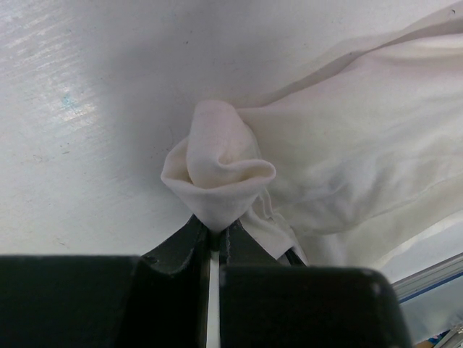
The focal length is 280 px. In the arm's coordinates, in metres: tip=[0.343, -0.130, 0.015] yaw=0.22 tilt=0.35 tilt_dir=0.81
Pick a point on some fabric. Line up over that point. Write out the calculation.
Fabric: at (340, 172)
Going straight down, the gripper lands at: (215, 197)
Offset right in the image ≈ 0.069 m
Offset up in the image ≈ 0.011 m
Image right, in the arm's axes = (cos(yaw), sin(yaw)) = (cos(0.22), sin(0.22)) = (0.976, 0.218)
Image up, in the arm's axes = (-sin(yaw), cos(yaw)) = (-0.218, 0.976)
Move = offset right · image right + offset up · image up = 0.069 · (0.976, 0.218) + 0.011 · (-0.218, 0.976) = (0.065, 0.026) m
New position = tip + move = (0.343, -0.130) + (0.065, 0.026) = (0.408, -0.104) m
Length of the move = √(0.065² + 0.026²) = 0.070 m
Lined up before moving (within 0.02 m)? 0.070 ≥ 0.02, so no
